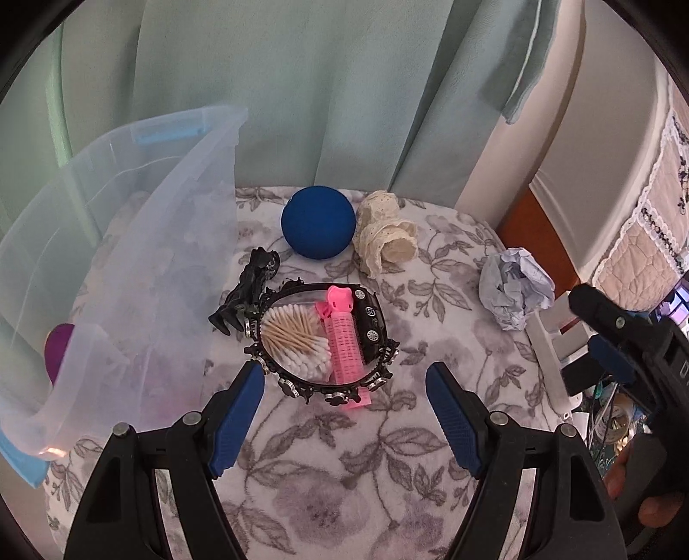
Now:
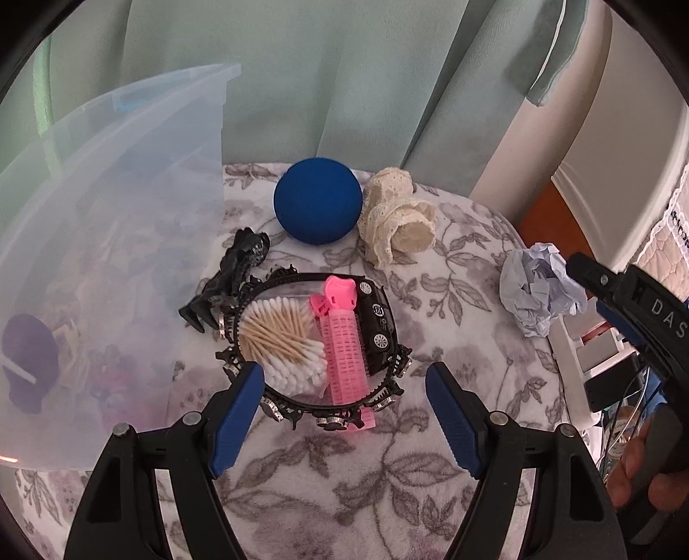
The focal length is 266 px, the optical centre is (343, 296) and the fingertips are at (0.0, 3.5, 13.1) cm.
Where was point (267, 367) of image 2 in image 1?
[284, 358]
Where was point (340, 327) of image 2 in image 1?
[340, 326]
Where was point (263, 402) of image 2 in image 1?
[283, 383]
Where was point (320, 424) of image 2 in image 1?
[327, 399]
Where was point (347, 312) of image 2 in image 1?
[345, 314]
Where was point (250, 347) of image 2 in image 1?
[269, 344]
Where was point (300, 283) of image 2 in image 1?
[307, 292]
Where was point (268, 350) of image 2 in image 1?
[284, 345]
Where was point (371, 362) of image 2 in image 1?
[366, 353]
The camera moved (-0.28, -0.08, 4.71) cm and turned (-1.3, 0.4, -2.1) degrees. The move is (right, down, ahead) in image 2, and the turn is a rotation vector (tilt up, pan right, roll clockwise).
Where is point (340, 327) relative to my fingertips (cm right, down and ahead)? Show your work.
Match in image 1: (340, 326)
Lens distortion: small
Without the rotation = (340, 326) rotated by (1.3, -0.4, 2.1) degrees = (337, 320)
Parallax in y = 320 − 327 = -7 px, too small to triangulate
Estimated depth ≈ 17.4 cm
Right of the camera = (x − centre x) × depth ÷ focal length = (340 − 343) × 17.4 ÷ 266 = -0.2 cm
Down from the camera = (y − centre y) × depth ÷ focal length = (327 − 296) × 17.4 ÷ 266 = 2.0 cm
Offset = (right, down, depth) − fingertips = (-0.2, 2.0, 17.4) − (0.0, 3.5, 13.1) = (-0.2, -1.5, 4.3) cm
Between the fingers? no
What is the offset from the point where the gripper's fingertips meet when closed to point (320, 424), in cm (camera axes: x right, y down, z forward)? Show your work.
Match in image 1: (327, 399)
Lens distortion: too large to triangulate
Estimated depth ≈ 13.0 cm
Right of the camera ≈ -1.2 cm
Down from the camera ≈ 6.9 cm
Offset = (right, down, depth) − fingertips = (-1.2, 6.9, 13.0) − (0.0, 3.5, 13.1) = (-1.2, 3.4, -0.1) cm
Between the fingers? no
